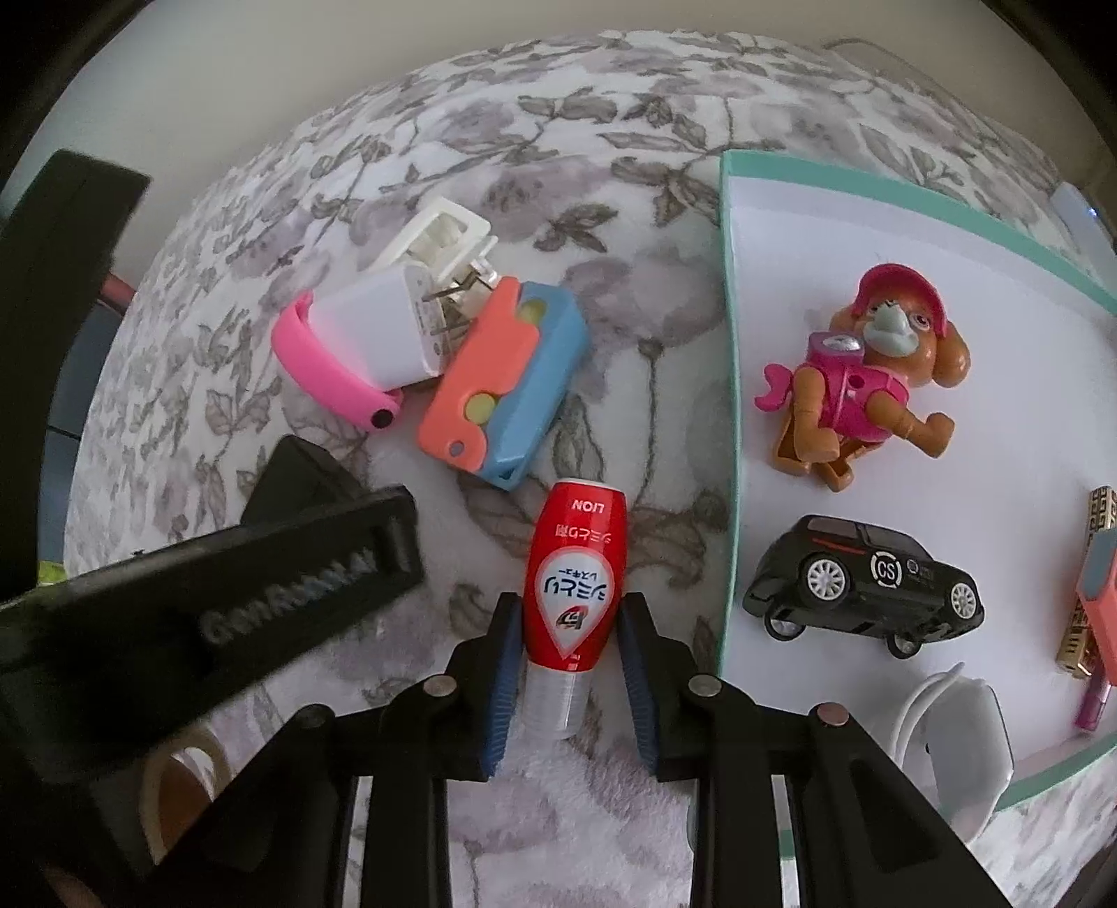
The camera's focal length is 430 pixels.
Q: If a box is put right beside the black toy car on its left-hand side in the picture, is it horizontally closer to the red bottle seen at (579,543) than the black toy car is?
A: Yes
Q: In a mirror-image copy of this photo, is the red bottle seen at (579,543) to the left or right of the black toy car?
A: Right
Q: If the camera pans left, will the toy dog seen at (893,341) drift toward the middle of the frame?
A: No
